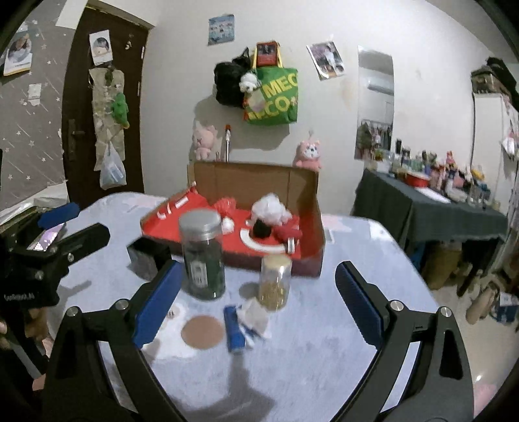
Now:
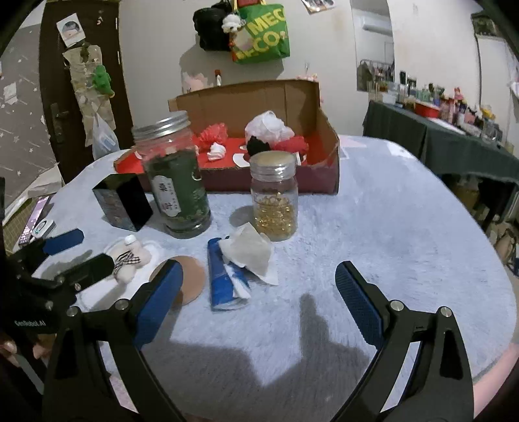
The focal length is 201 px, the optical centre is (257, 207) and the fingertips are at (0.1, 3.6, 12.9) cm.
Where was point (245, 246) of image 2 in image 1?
[252, 315]
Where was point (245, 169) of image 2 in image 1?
[253, 256]
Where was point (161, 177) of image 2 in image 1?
[198, 263]
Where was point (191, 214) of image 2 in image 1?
[214, 287]
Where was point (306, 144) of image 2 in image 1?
[300, 232]
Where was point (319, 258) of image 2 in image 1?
[300, 325]
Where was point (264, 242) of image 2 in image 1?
[265, 312]
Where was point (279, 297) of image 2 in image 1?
[271, 347]
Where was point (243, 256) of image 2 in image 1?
[251, 321]
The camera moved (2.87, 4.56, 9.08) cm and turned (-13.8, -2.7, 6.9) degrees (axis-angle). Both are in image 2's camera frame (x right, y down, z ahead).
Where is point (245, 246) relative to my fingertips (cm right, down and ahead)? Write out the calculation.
Same point in image 1: (252, 315)
Lens distortion: large, but it has little effect on this depth
Corrected for the turn = (252, 315) rotated by (13.8, 2.7, -6.9) degrees = (271, 258)
Shift in x = 271 - 245 = 26 px
Pixels from centre = 271 - 257 = 14 px
Depth = (focal length · move right - pixels from centre · move ahead) / shift = (201 · 2.87 - 14 · 9.08) / 26 = (576.87 - 127.12) / 26 = 449.75 / 26 = 17.3 cm
Right of the camera = (x - centre x) · depth / focal length = (245 - 257) · 17.3 / 201 = -1.0 cm
Down from the camera = (y - centre y) · depth / focal length = (246 - 207) · 17.3 / 201 = 3.4 cm
Offset = (right, down, depth) - fingertips = (-1.0, 3.4, 17.3) - (0.1, 3.6, 12.9) = (-1.1, -0.2, 4.4) cm
Is that point where the fingertips would close? no
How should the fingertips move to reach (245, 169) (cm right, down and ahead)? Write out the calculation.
Same point in image 1: (253, 256)
Lens distortion: too large to triangulate
Depth ≈ 23.7 cm
Right of the camera = (x - centre x) · depth / focal length = (245 - 257) · 23.7 / 201 = -1.4 cm
Down from the camera = (y - centre y) · depth / focal length = (169 - 207) · 23.7 / 201 = -4.5 cm
Offset = (right, down, depth) - fingertips = (-1.4, -4.5, 23.7) - (0.1, 3.6, 12.9) = (-1.5, -8.1, 10.8) cm
Is that point where the fingertips would close? no
